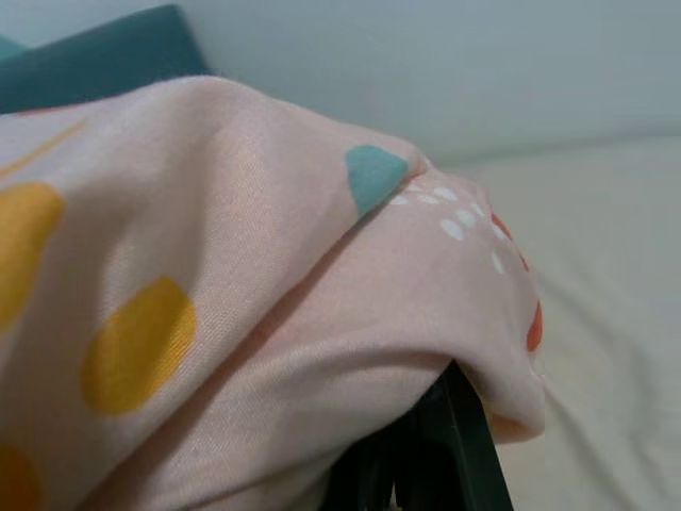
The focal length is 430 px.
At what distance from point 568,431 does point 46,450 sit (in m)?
0.466

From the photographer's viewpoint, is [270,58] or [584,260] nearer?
[584,260]

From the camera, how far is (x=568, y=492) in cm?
37.4

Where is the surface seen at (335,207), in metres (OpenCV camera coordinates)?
(0.000, -0.007, 0.072)

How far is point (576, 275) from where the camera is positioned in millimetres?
548

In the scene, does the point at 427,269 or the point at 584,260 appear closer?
the point at 427,269

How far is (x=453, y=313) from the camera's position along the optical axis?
0.235ft

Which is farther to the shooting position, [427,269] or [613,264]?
[613,264]

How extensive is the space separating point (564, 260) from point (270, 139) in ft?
1.958

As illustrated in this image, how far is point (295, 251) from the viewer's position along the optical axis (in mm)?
63

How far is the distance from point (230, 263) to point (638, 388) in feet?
1.608

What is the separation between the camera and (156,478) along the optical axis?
0.054 meters

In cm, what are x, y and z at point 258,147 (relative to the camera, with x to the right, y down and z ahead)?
(-1.3, -1.6, 6.7)

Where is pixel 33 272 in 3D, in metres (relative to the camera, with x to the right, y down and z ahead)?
(-0.035, 0.003, 0.049)

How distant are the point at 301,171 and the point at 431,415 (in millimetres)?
43

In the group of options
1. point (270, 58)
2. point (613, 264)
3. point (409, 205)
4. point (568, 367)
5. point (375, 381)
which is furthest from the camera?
point (270, 58)

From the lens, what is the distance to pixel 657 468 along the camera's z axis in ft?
1.191

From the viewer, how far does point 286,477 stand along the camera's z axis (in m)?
0.060

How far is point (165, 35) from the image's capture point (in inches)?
32.37

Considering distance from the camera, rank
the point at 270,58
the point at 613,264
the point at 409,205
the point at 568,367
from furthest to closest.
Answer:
the point at 270,58
the point at 613,264
the point at 568,367
the point at 409,205

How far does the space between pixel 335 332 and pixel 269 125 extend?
0.035 metres

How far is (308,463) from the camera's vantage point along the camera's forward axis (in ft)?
0.201
